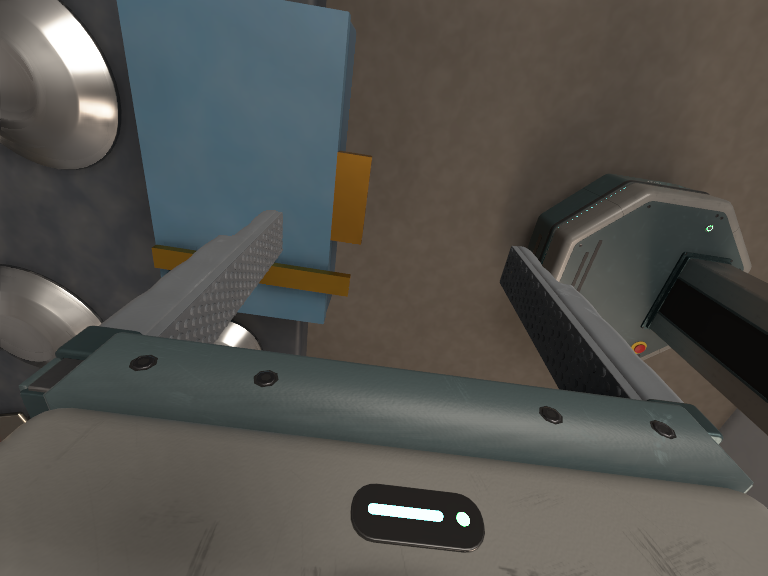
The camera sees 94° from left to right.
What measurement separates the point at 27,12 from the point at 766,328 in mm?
1250

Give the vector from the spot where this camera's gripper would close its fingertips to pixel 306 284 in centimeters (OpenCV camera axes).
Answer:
(-7.9, 2.0, 12.9)

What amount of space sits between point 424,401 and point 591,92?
1296 mm

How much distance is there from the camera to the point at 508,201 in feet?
3.967

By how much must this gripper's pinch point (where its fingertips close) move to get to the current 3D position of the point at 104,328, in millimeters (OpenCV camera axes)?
(-78, 33, -115)

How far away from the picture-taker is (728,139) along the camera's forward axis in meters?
1.101

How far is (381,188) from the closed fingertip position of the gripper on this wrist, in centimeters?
104.3

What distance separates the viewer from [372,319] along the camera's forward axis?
144.5 centimetres

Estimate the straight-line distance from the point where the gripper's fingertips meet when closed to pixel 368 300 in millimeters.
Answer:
1202

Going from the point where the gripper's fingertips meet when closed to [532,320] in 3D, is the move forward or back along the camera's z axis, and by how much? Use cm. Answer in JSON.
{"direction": "back", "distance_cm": 4.3}

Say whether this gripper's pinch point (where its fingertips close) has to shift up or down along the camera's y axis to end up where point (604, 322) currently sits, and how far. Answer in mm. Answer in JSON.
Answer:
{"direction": "down", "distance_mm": 36}

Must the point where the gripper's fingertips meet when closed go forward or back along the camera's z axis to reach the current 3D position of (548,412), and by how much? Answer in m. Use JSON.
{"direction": "back", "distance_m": 0.133}

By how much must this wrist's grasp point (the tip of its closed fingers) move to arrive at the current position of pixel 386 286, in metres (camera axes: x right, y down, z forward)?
(0.003, 0.017, 1.167)

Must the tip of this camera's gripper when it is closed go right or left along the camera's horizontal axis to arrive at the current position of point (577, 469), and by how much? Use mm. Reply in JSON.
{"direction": "right", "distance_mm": 29}

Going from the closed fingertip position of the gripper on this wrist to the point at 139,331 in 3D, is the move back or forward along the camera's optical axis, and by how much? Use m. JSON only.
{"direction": "back", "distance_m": 0.113}

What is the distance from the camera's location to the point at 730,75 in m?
1.024

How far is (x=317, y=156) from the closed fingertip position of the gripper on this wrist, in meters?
0.134

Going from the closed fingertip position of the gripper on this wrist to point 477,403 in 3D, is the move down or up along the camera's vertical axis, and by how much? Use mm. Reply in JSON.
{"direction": "down", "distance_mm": 47}

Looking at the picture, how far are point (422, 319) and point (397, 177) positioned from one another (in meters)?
0.563

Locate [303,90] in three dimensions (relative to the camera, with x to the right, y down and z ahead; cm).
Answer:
(-6.1, -14.9, 27.0)
